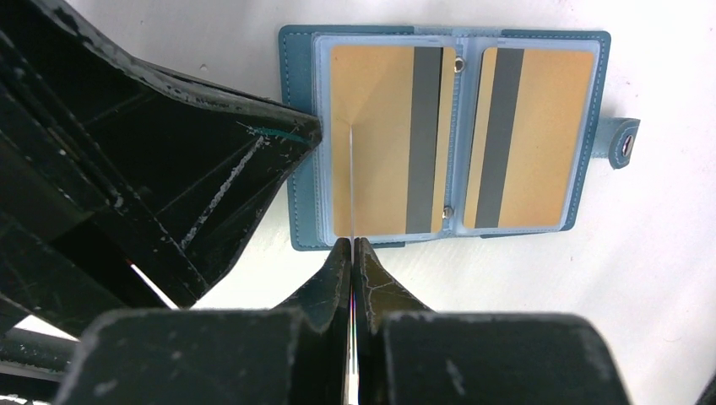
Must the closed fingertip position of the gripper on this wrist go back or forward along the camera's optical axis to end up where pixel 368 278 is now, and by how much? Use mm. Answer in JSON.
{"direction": "back", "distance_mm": 50}

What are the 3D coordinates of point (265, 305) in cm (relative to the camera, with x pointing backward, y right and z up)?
(-19.5, -4.9, -5.5)

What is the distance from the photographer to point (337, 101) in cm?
15.6

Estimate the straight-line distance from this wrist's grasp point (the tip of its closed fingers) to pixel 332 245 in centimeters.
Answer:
3.3

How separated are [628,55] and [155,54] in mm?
223

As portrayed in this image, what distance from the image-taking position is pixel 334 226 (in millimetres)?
176

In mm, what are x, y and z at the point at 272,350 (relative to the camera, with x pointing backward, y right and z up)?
(-32, -7, -13)

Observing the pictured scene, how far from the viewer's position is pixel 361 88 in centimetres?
15.5

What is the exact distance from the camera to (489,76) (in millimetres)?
161

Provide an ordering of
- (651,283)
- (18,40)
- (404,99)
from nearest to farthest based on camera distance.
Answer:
(18,40)
(404,99)
(651,283)

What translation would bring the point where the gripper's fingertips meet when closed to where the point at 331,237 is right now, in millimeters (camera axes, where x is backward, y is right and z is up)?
(-29, -10, 0)

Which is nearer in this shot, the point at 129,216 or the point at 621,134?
the point at 129,216

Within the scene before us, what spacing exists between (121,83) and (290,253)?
0.397 ft

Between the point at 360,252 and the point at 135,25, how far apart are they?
0.126m

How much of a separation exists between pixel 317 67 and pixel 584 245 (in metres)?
0.186

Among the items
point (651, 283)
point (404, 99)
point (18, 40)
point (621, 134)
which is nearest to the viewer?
point (18, 40)

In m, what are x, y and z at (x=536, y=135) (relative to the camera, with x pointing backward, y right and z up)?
(-0.174, 0.086, 0.033)

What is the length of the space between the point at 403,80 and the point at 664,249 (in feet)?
0.683

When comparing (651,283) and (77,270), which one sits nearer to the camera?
(77,270)

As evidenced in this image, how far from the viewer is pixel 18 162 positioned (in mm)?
58

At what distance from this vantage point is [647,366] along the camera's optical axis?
266 mm

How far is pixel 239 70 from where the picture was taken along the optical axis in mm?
155

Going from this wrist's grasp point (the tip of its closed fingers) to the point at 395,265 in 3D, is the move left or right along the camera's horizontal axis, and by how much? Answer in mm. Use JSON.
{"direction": "right", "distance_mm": 23}

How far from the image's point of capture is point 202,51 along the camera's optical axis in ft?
0.493

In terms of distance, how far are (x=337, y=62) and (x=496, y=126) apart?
79 millimetres

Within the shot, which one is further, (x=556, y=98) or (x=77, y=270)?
(x=556, y=98)

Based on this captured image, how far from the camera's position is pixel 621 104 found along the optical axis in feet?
0.628
